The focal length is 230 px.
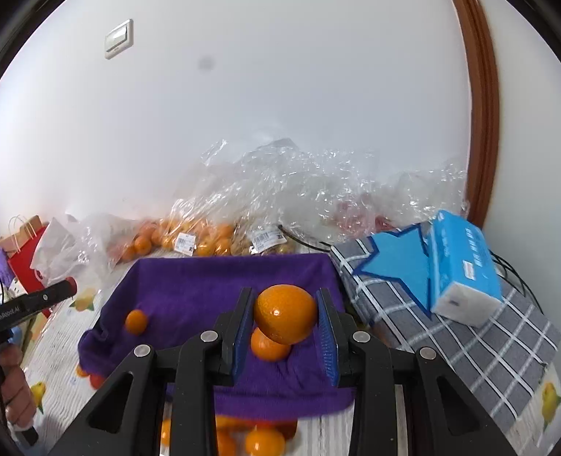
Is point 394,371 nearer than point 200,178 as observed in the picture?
Yes

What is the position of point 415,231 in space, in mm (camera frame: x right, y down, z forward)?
(215, 4, 314)

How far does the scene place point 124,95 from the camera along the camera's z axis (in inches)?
13.87

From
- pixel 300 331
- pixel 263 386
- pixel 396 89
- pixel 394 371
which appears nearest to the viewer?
pixel 394 371

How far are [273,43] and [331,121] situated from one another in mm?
193

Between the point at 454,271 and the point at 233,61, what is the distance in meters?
0.47

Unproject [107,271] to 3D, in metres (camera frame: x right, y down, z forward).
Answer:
(-0.375, 0.090, 0.372)

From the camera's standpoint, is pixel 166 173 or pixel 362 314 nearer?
pixel 362 314

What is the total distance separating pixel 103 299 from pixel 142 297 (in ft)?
0.35

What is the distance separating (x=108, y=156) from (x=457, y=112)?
830mm

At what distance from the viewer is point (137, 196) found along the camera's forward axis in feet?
1.56

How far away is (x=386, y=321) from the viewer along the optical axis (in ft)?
0.62

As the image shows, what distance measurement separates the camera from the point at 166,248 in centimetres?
42.0

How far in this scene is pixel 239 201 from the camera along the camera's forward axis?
421 millimetres

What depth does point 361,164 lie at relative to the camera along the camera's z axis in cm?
39.2

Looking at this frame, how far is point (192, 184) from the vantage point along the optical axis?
1.445ft

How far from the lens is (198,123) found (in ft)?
1.29

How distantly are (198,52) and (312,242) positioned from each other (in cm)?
42.8

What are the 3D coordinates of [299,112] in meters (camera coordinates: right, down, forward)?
(0.034, -0.216, 0.381)

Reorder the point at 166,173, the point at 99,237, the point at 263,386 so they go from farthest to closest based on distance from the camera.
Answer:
the point at 166,173
the point at 99,237
the point at 263,386

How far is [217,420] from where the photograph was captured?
0.508 feet

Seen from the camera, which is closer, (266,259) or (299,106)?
(266,259)

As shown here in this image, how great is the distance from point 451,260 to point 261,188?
13.02 inches
